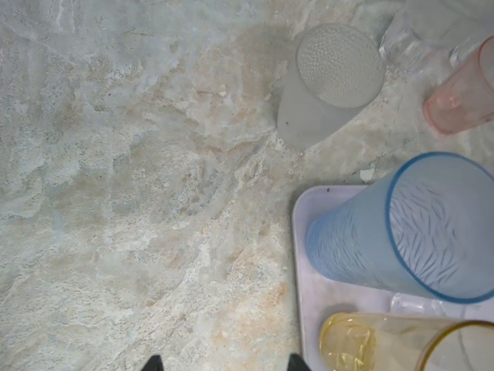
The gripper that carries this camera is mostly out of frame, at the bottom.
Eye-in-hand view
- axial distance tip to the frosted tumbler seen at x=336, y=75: 7.3in
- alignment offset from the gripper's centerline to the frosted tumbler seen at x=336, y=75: right by 3.8in and up by 3.2in
